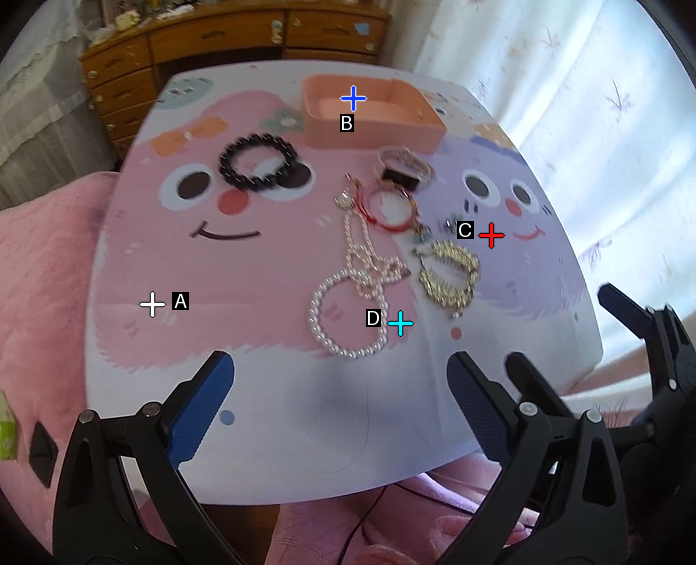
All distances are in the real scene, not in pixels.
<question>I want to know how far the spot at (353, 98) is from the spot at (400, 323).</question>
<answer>about 13.8 inches</answer>
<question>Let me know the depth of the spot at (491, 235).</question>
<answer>about 11.8 inches</answer>
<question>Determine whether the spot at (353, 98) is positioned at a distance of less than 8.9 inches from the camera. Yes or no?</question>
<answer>no</answer>
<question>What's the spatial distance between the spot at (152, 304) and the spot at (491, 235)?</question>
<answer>about 15.1 inches</answer>
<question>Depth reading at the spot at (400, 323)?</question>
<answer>about 9.3 inches</answer>
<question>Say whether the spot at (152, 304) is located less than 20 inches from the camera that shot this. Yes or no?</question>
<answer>yes</answer>
